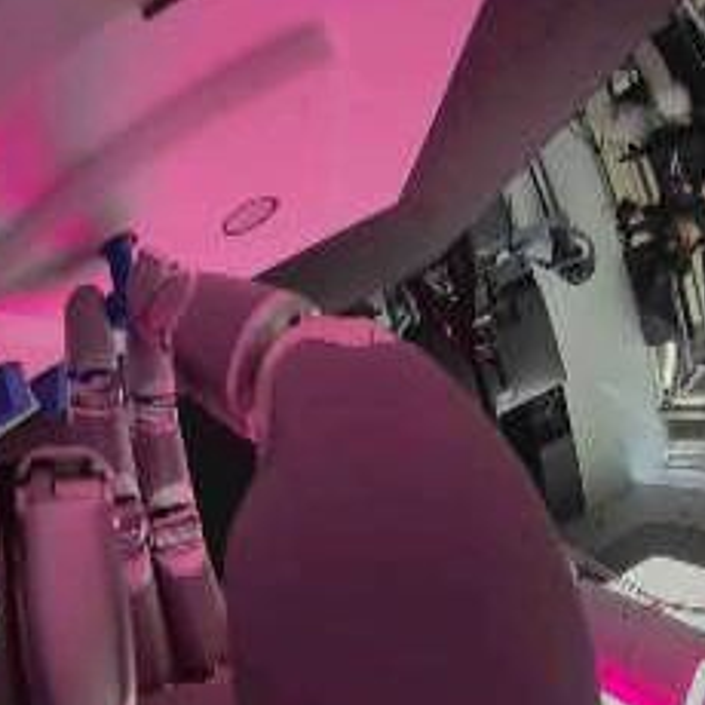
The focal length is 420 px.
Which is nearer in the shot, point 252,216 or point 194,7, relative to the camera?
point 194,7

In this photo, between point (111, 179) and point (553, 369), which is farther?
point (553, 369)

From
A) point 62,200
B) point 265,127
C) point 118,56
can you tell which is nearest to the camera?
point 118,56

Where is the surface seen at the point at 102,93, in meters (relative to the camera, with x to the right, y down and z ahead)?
(-0.046, -0.044, 0.068)

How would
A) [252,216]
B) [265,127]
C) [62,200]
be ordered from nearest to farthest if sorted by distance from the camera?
[62,200]
[265,127]
[252,216]

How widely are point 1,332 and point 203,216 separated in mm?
83

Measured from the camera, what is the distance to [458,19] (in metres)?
0.117

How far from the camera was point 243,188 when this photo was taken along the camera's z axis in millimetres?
138

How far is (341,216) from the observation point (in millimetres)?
234

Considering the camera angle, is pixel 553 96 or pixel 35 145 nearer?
pixel 35 145

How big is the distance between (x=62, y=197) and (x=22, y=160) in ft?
0.059

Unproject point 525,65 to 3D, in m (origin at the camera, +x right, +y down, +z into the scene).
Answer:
(0.082, -0.102, 0.170)

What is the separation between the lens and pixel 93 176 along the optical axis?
3.35 inches

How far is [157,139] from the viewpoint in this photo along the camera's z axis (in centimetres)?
9.0

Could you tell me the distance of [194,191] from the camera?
0.120 m

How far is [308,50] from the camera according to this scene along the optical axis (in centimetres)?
9.7

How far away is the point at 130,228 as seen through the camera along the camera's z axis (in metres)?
0.114

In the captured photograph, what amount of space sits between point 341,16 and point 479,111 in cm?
12.5

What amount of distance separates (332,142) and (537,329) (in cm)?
143.9

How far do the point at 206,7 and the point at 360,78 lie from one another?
6.3 centimetres

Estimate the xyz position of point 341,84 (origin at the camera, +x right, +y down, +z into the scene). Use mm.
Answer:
(0, -65, 119)

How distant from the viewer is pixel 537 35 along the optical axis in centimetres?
14.8

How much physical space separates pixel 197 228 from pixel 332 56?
69 mm
